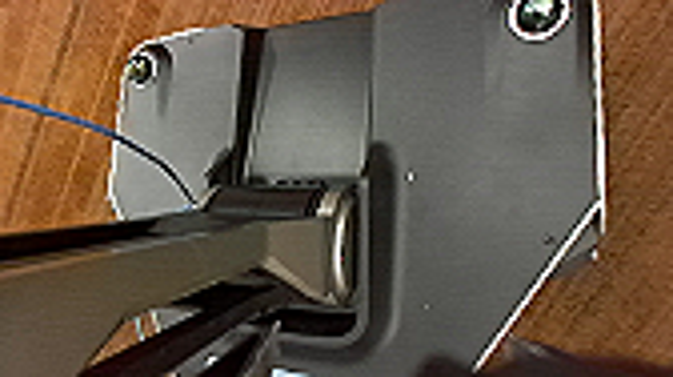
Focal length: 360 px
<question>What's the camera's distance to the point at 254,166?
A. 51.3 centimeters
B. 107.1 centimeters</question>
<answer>A</answer>
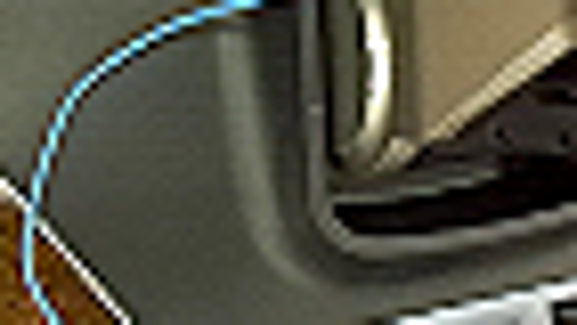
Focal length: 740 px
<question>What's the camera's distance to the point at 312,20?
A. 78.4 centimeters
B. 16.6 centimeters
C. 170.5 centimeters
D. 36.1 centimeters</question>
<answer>D</answer>
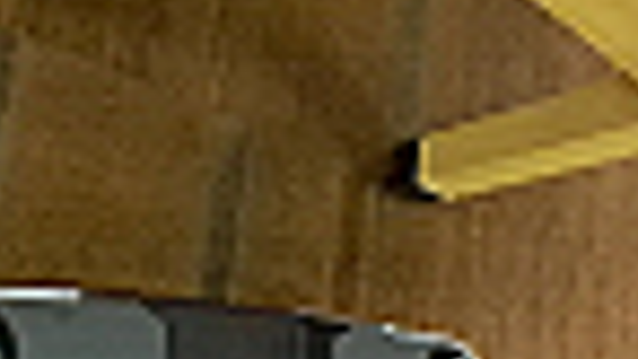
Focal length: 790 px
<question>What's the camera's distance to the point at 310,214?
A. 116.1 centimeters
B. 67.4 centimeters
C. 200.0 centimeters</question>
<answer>A</answer>
